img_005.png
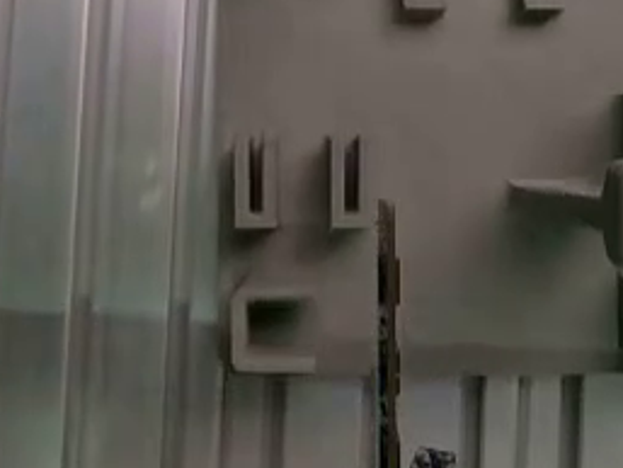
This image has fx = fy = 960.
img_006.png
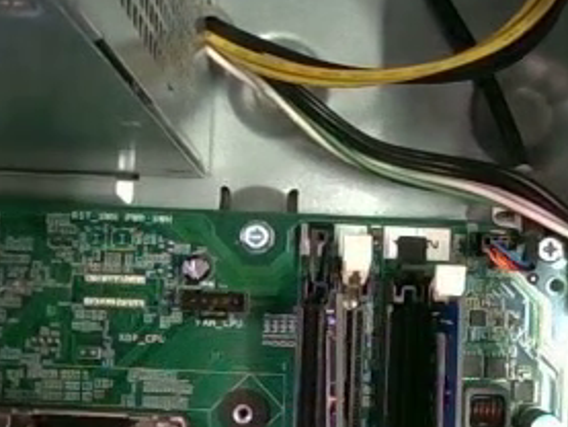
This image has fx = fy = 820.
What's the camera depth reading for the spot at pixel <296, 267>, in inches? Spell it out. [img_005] Fifteen inches
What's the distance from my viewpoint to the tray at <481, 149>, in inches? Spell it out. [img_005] Fifteen inches
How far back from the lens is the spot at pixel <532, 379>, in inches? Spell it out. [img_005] Fifteen inches
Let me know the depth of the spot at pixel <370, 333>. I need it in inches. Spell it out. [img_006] Eight inches
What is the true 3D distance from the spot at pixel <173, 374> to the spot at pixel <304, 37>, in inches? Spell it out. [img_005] Six inches
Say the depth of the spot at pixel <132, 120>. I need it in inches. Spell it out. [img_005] Fifteen inches
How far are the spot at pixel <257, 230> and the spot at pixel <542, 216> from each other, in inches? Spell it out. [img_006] Three inches
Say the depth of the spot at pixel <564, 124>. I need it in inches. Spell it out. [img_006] Eight inches
